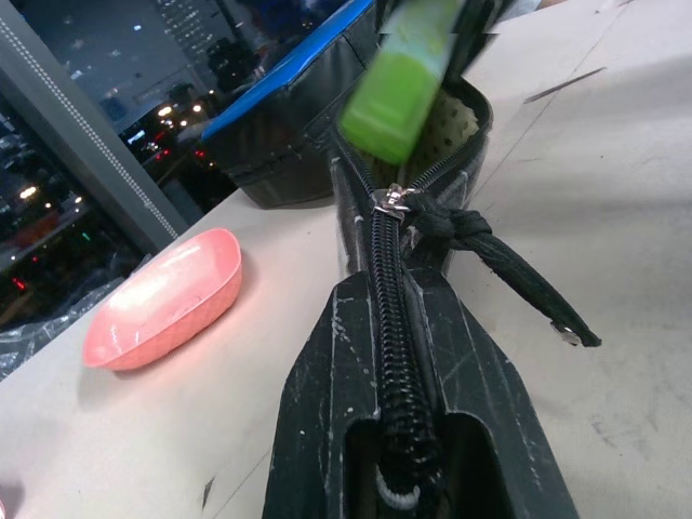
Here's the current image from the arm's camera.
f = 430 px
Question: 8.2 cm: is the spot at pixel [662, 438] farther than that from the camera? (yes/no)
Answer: Yes

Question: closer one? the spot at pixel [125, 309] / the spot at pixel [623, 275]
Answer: The spot at pixel [623, 275]

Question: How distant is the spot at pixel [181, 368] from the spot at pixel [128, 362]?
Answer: 4.3 cm

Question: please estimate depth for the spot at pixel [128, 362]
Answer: 34.0 cm

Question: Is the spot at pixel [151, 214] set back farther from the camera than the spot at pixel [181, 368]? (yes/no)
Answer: Yes

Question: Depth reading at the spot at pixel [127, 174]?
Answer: 81.4 cm

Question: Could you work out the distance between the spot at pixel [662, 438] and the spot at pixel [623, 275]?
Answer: 8.1 cm

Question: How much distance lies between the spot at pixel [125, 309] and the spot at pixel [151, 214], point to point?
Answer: 50.8 cm

